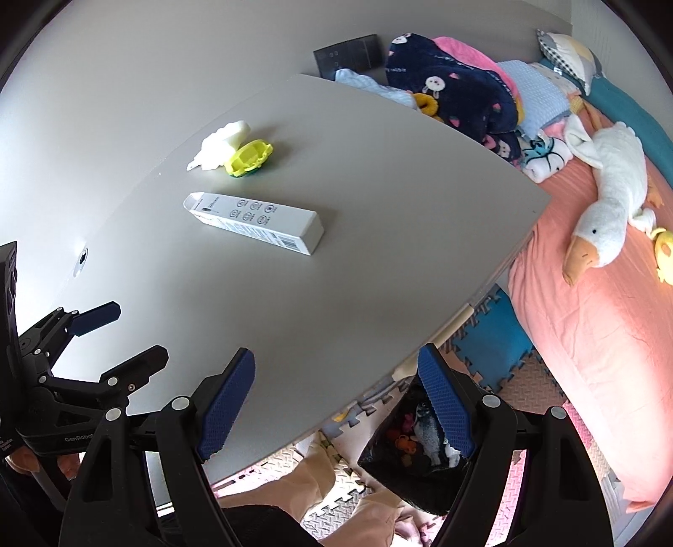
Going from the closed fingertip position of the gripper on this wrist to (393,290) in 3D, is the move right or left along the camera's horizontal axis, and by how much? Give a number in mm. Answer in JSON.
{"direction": "right", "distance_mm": 40}

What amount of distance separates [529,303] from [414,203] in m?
0.675

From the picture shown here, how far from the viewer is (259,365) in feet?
0.593

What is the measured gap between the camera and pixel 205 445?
59mm

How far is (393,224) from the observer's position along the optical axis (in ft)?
0.668

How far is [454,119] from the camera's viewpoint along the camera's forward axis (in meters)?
0.354

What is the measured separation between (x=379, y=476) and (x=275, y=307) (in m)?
0.618

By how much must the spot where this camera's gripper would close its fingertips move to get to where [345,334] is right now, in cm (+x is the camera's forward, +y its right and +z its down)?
(4.8, 0.5, 0.0)

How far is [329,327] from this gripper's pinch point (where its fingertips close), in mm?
53

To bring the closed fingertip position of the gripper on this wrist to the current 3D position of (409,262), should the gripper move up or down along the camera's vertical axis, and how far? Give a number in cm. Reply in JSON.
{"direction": "up", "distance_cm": 5.1}

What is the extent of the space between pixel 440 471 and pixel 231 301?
84.7 cm

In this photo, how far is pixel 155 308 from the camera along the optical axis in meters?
0.226

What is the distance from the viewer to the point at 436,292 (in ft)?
0.575

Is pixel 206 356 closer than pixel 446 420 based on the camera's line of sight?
No

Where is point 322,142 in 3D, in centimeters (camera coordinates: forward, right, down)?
(26.7, -1.6, -16.2)

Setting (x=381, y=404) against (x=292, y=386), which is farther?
(x=381, y=404)

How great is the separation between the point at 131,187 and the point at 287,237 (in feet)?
1.379

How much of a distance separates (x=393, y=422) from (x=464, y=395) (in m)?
0.801

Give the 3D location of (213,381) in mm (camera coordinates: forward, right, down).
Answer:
(84, -46, 37)

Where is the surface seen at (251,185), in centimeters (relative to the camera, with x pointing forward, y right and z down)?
(26.1, -9.4, -10.8)

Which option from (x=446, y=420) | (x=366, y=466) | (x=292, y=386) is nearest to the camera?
(x=446, y=420)

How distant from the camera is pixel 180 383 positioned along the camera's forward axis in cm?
18.7

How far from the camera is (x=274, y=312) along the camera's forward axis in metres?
0.195

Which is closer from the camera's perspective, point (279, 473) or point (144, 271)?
point (144, 271)

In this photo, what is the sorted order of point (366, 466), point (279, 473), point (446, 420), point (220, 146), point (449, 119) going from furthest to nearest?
point (279, 473), point (366, 466), point (449, 119), point (220, 146), point (446, 420)

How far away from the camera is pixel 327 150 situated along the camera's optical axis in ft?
0.847

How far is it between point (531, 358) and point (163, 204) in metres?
1.147
